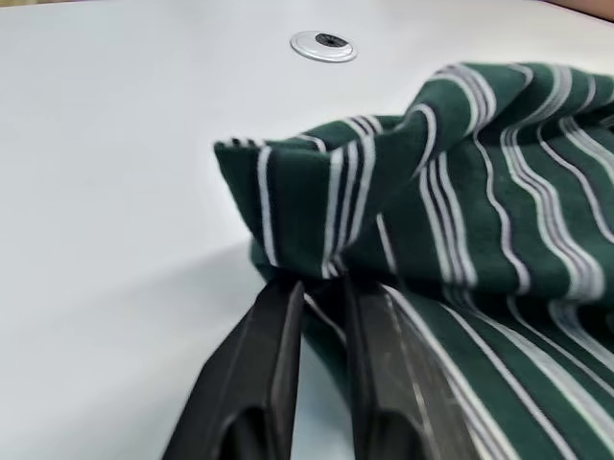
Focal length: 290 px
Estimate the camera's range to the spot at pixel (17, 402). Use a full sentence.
The camera is separated from the spot at pixel (17, 402) by 8.9 cm.
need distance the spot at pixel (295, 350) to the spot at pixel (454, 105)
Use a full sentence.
The distance of the spot at pixel (295, 350) from the spot at pixel (454, 105) is about 7.9 cm.
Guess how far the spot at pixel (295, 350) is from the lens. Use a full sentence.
The range from the camera to the spot at pixel (295, 350) is 6.8 cm.
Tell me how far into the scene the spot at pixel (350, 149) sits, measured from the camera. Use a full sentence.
From where the picture was taken, the spot at pixel (350, 149) is about 6.8 cm away.
